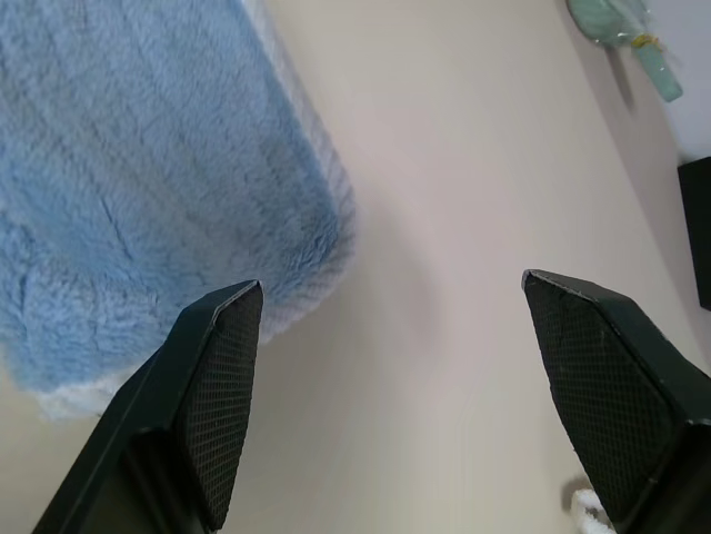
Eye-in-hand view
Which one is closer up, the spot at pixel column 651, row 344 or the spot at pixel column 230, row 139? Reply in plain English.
The spot at pixel column 651, row 344, by the look of it.

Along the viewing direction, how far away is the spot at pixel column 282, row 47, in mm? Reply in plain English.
Its depth is about 154 millimeters.

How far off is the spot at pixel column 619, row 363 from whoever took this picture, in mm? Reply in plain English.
I'd say 66 millimeters.

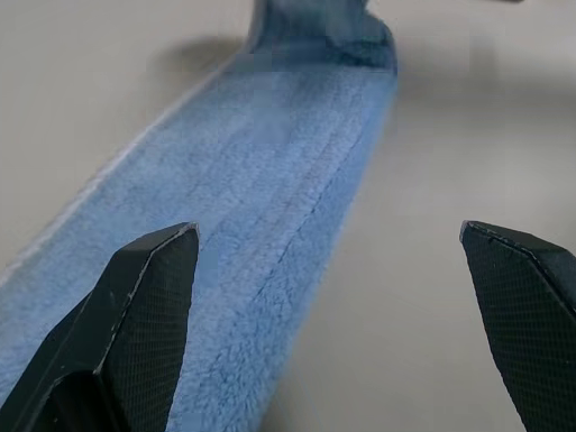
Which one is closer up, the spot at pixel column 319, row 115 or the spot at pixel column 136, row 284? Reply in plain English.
The spot at pixel column 136, row 284, by the look of it.

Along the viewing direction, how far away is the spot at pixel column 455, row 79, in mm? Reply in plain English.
Its depth is about 283 millimeters.

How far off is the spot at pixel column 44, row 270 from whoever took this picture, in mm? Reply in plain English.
I'd say 168 millimeters.

